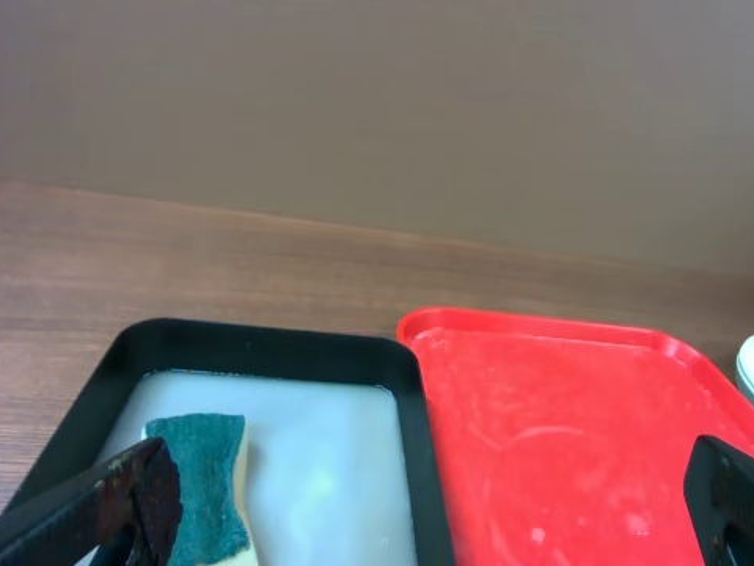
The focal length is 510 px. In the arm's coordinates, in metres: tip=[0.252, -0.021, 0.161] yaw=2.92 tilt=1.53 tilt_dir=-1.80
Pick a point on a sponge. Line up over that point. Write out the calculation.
Sponge: at (206, 437)
Spot straight below the gripper: below the picture
Offset right in the picture: about -0.091 m
Offset up in the picture: about 0.132 m
Picture right, in the arm's axes = (cos(yaw), sin(yaw)) = (cos(2.92), sin(2.92)) = (-0.976, 0.220)
Picture up, in the arm's axes = (-sin(yaw), cos(yaw)) = (-0.220, -0.976)
Move = offset right * picture right + offset up * picture up = -0.091 * (-0.976, 0.220) + 0.132 * (-0.220, -0.976) = (0.060, -0.149) m
Goal = tip + move = (0.252, -0.021) + (0.060, -0.149) = (0.312, -0.170) m
Distance to move = sqrt(0.060^2 + (-0.149)^2) = 0.161 m
Already lined up (within 0.02 m)? 0.161 >= 0.02, so no
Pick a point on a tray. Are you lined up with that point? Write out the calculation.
Tray: at (574, 403)
Spot straight below the gripper: below the picture
Offset right in the picture: about 0.152 m
Offset up in the picture: about 0.244 m
Picture right, in the arm's axes = (cos(yaw), sin(yaw)) = (cos(2.92), sin(2.92)) = (-0.976, 0.220)
Picture up, in the arm's axes = (-sin(yaw), cos(yaw)) = (-0.220, -0.976)
Move = offset right * picture right + offset up * picture up = 0.152 * (-0.976, 0.220) + 0.244 * (-0.220, -0.976) = (-0.202, -0.205) m
Goal = tip + move = (0.252, -0.021) + (-0.202, -0.205) = (0.050, -0.226) m
Distance to move = sqrt((-0.202)^2 + (-0.205)^2) = 0.288 m
Lined up (within 0.02 m)? 0.288 >= 0.02, so no
